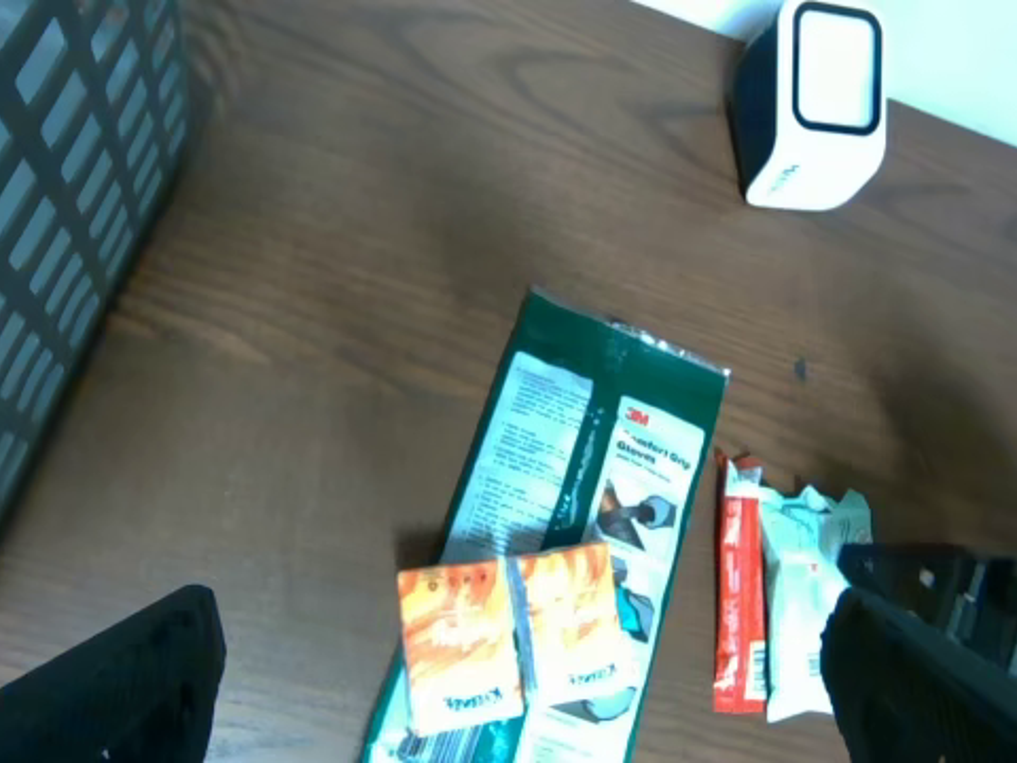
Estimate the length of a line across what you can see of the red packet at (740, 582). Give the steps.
Actual size ≈ 14.7 cm
Endpoints: (740, 458), (740, 713)
Size in the image = 713 - 458 = 255 px
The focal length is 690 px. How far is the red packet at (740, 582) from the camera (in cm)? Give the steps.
Depth = focal length × actual size / size in the image = 690 × 14.7 / 255 = 39.8 cm
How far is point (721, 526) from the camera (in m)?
0.41
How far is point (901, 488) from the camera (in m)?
0.47
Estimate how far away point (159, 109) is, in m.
0.32
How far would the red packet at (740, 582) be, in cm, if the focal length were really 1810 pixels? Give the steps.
Depth = focal length × actual size / size in the image = 1810 × 14.7 / 255 = 104.3 cm
